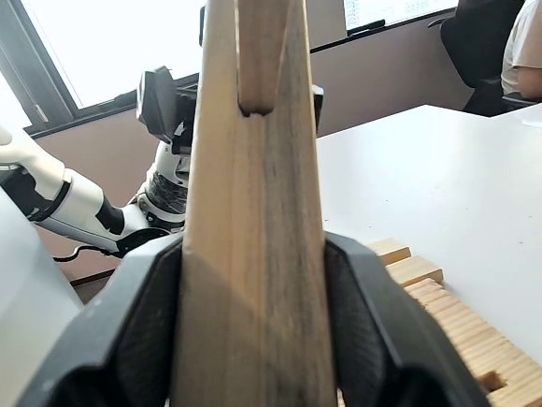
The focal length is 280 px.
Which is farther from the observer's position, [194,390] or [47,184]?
[47,184]

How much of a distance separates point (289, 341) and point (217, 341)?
1.8 cm

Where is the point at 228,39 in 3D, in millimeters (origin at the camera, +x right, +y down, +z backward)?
(-16, -62, -113)

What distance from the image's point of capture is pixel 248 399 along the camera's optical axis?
6.4cm

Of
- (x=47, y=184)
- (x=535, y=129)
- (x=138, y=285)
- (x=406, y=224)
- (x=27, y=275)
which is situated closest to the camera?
(x=138, y=285)

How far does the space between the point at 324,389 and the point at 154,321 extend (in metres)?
0.044

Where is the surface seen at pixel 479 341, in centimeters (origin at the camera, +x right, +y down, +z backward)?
(17.9, 11.8, -24.1)

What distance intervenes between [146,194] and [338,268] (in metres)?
0.374

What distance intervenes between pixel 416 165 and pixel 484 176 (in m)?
0.126

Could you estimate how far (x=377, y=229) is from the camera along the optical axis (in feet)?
1.479

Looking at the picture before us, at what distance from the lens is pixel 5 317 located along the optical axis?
0.174m

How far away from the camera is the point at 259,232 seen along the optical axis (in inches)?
3.21

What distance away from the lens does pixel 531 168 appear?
0.486 meters

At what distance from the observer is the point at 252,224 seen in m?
0.083

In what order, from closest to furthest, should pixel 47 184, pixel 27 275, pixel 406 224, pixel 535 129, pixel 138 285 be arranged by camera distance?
1. pixel 138 285
2. pixel 27 275
3. pixel 47 184
4. pixel 406 224
5. pixel 535 129

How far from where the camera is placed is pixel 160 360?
65mm

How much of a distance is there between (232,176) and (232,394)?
2.31 inches

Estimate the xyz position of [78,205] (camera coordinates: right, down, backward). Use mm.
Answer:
(-236, 2, -343)

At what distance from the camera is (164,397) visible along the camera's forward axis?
66mm

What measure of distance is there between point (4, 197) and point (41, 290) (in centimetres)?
8.8

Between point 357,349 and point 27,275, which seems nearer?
point 357,349

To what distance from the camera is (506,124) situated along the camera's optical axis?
666 mm

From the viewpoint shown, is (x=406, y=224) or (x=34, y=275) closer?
(x=34, y=275)
